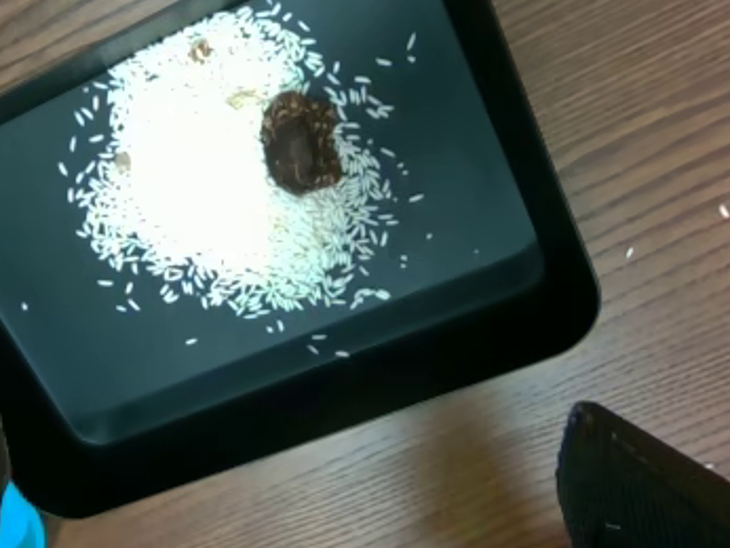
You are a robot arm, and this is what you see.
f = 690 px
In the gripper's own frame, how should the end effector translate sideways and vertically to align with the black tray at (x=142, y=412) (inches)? left 2.8, down 6.9
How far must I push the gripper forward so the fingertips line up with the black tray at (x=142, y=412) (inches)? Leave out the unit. 7.7
